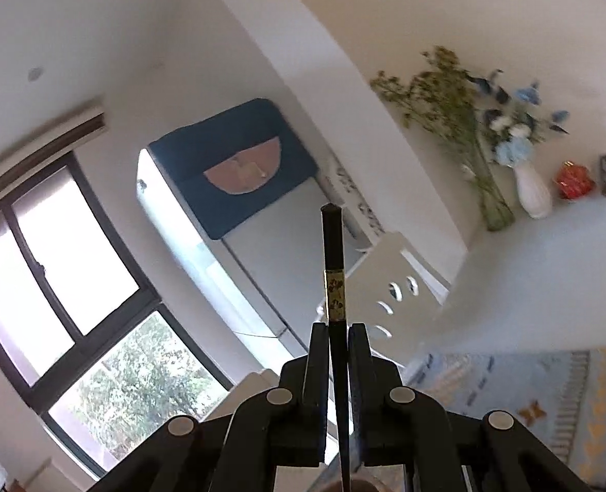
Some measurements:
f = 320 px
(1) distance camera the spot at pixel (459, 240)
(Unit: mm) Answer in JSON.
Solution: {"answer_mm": 813}
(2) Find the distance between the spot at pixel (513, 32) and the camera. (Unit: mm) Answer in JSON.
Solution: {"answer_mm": 523}
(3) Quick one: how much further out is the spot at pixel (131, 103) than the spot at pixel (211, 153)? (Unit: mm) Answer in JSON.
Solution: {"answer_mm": 484}
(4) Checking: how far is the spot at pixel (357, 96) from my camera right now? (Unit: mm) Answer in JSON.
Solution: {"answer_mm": 778}
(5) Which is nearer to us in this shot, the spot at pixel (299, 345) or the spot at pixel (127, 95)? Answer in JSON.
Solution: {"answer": "spot at pixel (299, 345)"}
